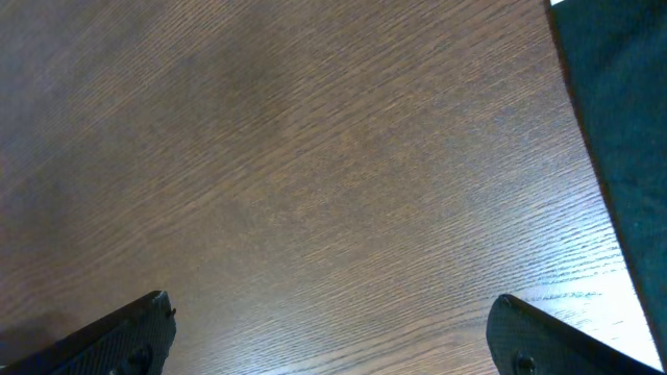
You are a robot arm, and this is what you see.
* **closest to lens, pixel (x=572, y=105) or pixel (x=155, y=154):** Pixel (x=572, y=105)
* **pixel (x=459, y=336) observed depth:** 24 cm
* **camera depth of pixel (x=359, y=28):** 22 cm
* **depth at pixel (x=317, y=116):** 23 cm
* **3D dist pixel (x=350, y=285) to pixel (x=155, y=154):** 18 cm
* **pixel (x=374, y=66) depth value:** 22 cm
